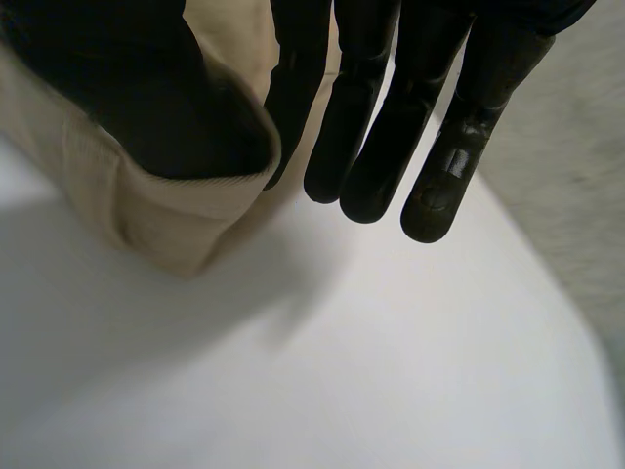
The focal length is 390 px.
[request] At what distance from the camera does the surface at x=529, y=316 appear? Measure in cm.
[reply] approximately 49.6 cm
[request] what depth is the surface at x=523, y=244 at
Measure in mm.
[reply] approximately 580 mm
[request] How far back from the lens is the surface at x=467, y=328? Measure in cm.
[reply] approximately 40.9 cm
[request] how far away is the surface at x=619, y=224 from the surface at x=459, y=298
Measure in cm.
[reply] approximately 31.1 cm
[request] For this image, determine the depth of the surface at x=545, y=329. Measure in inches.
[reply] approximately 19.9 in
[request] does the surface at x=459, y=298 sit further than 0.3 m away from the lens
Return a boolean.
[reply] true
